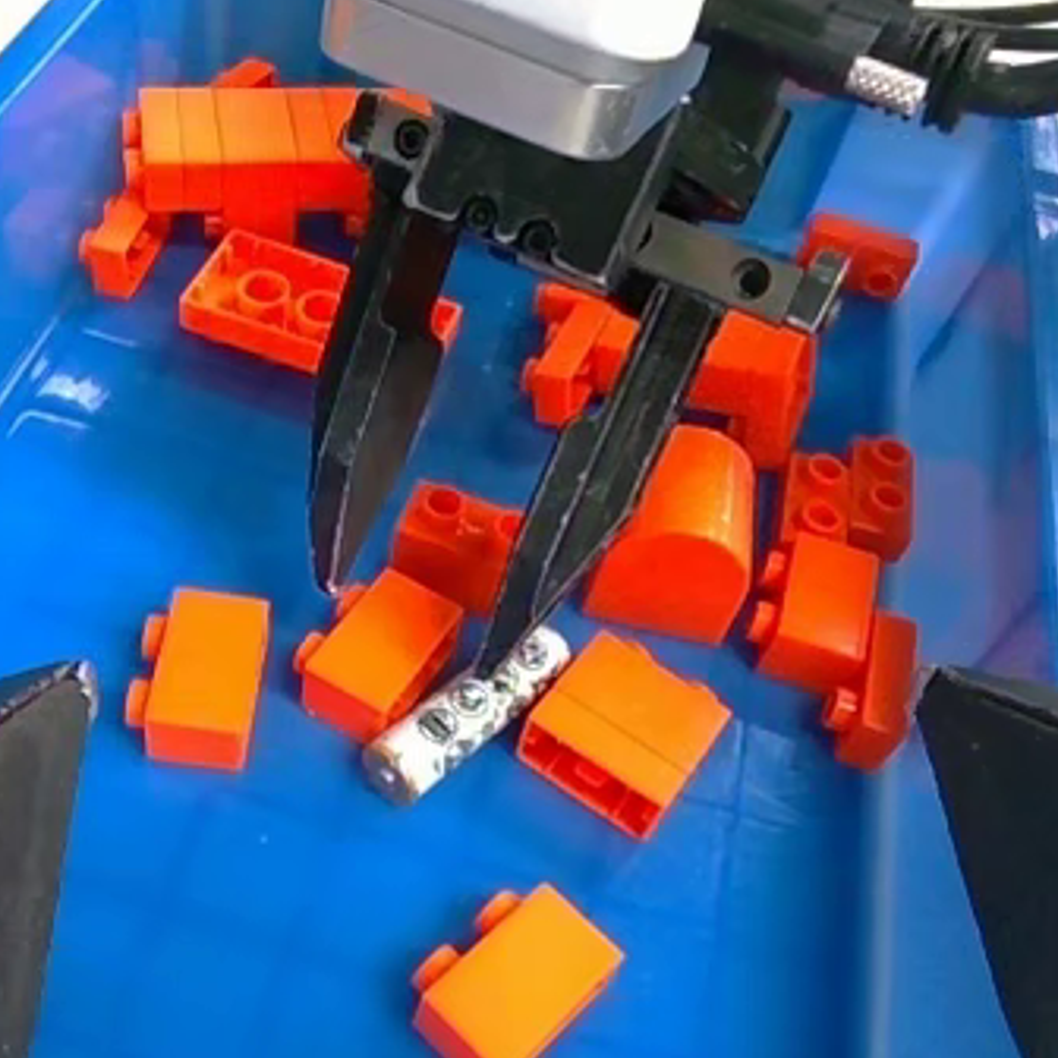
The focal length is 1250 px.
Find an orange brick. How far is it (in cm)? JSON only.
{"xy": [502, 1002], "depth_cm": 19.3}
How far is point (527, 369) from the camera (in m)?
0.282
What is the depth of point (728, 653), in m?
0.255
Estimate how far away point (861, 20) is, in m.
0.157
